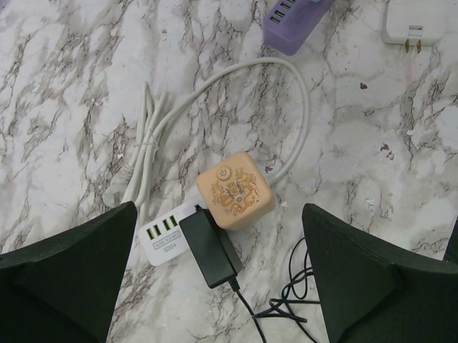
Q1. If the photo were cut along a vertical line running between the purple power strip at (291, 21) and the black adapter, which piece would hold the black adapter, the right or left one?
A1. left

Q2. Which direction, as seen by the camera, would carry the purple power strip at (291, 21) away from the black adapter rather than toward it: right or left?
A2. right

Q3. If detections are sorted by top-left-origin y in ascending order, which comes first, the purple power strip at (291, 21) or the black adapter?
A3. the purple power strip

